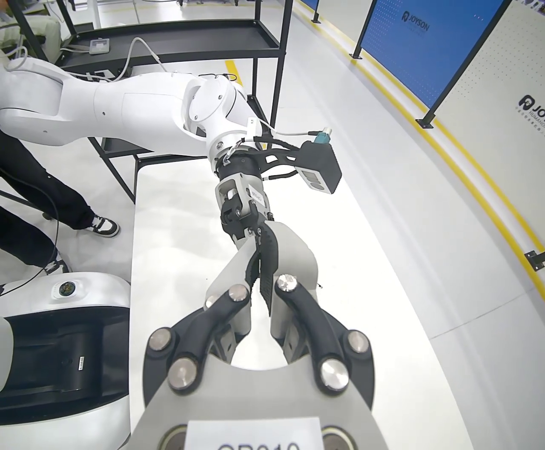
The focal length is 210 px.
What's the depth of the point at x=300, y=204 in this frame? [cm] about 55.6 centimeters
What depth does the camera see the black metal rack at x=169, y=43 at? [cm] about 71.8 centimeters
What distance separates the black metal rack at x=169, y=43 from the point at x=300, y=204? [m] about 0.778 meters
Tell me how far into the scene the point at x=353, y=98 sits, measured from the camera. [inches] about 76.6 inches
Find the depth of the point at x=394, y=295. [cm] about 45.2 centimeters
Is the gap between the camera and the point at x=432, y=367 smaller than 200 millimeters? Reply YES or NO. NO
